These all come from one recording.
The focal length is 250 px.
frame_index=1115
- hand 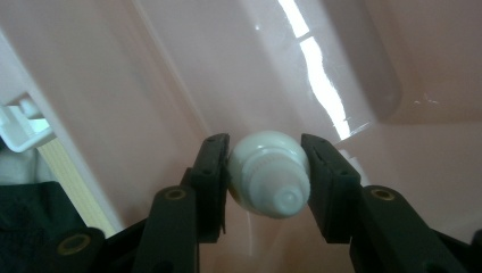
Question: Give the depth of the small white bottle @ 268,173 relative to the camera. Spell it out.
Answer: eight centimetres

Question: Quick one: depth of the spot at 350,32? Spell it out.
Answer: eighteen centimetres

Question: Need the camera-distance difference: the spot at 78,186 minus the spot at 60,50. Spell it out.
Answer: thirteen centimetres

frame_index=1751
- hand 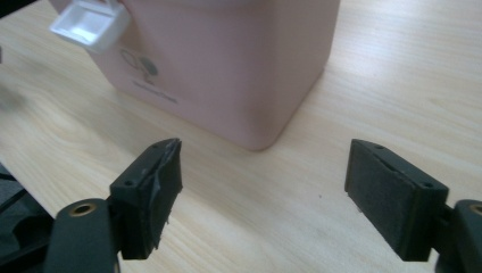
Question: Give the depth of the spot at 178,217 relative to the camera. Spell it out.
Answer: eighteen centimetres

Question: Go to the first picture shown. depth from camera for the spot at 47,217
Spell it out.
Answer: thirty-one centimetres

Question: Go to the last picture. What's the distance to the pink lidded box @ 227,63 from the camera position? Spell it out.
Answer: fourteen centimetres

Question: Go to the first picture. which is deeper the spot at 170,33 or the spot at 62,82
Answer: the spot at 170,33

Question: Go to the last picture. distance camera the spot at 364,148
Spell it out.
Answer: nine centimetres

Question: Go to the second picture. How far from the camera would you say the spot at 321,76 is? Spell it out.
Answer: twenty-five centimetres

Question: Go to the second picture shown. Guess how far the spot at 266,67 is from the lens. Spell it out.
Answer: fourteen centimetres

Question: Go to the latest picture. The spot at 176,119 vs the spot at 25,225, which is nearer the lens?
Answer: the spot at 176,119

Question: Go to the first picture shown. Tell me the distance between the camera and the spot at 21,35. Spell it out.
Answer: six centimetres

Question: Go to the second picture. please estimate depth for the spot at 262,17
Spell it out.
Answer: twelve centimetres

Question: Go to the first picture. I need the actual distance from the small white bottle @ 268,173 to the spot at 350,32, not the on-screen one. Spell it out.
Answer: fifteen centimetres

